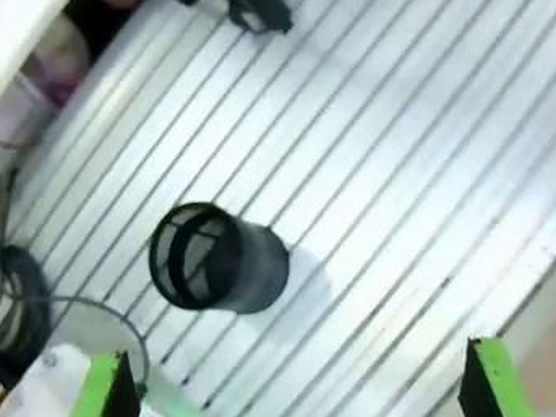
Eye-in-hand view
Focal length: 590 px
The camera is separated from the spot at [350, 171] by 20.0 inches.
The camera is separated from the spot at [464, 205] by 18.6 inches.
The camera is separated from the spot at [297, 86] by 21.3 inches.
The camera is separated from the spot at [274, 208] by 20.7 inches.
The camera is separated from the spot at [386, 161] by 19.7 inches.
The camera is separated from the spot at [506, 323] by 17.4 inches.
